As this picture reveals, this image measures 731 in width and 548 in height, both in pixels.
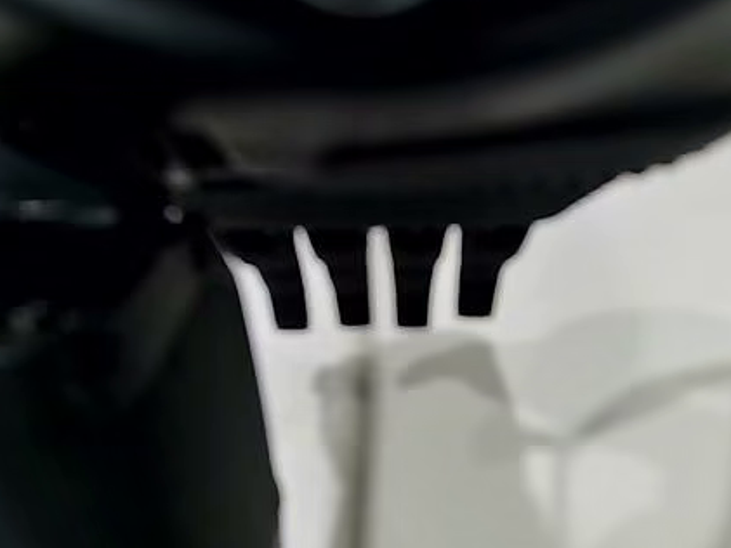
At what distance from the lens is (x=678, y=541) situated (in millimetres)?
187

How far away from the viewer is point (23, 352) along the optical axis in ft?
0.21

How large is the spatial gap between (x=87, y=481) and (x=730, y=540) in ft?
0.73

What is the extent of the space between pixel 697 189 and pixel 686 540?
0.16m

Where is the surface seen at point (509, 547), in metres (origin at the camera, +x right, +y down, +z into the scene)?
(0.060, 0.113, 0.204)

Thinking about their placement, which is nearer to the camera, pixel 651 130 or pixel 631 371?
pixel 651 130

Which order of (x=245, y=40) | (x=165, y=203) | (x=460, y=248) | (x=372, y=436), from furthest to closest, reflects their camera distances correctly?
(x=372, y=436) → (x=460, y=248) → (x=165, y=203) → (x=245, y=40)

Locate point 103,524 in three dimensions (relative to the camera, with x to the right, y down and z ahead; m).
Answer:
(-0.036, 0.034, 0.072)

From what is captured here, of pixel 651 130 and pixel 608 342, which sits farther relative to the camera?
pixel 608 342

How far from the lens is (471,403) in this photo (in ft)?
0.77

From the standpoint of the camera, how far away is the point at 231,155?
0.06m

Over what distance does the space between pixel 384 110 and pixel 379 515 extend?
0.21 metres

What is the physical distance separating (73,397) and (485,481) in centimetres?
19.0

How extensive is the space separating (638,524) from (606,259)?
0.12 m

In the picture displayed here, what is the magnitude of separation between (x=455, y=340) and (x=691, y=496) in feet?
0.39

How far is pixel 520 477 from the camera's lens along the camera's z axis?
214 millimetres

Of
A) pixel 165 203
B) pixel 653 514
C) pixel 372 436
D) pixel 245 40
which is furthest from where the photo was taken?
pixel 372 436

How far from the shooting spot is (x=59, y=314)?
0.07m

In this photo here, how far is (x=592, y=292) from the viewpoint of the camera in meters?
0.24

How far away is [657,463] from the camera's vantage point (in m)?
0.20

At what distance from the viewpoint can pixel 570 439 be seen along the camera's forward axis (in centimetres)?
21.5

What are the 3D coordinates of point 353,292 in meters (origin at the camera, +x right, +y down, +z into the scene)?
(-0.003, 0.004, 0.126)

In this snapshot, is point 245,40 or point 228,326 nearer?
point 245,40
